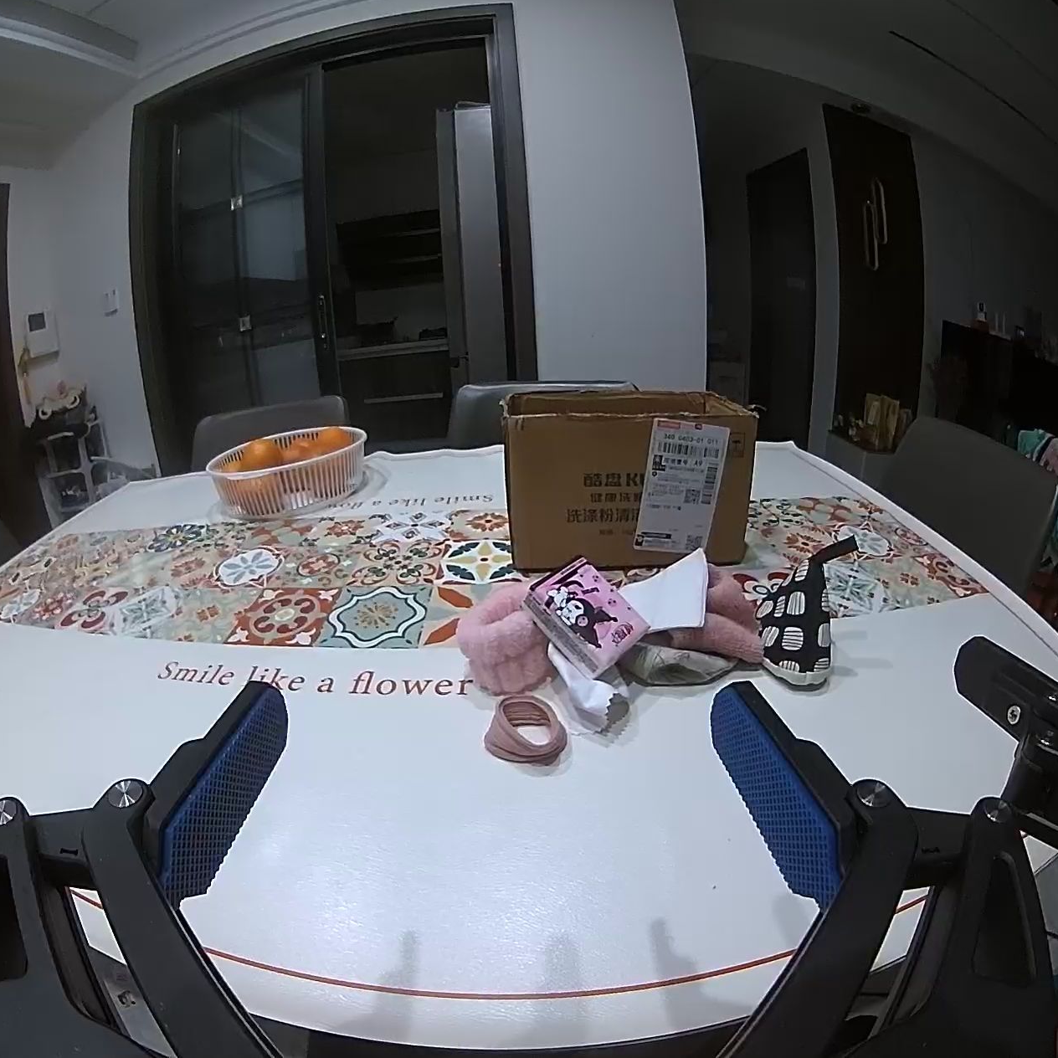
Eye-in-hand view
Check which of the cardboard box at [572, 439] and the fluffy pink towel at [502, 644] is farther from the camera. The cardboard box is further.
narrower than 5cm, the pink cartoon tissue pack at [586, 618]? no
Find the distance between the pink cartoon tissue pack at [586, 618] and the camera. 31.3cm, roughly.
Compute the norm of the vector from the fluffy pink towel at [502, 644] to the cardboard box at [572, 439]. roughly 19.5cm
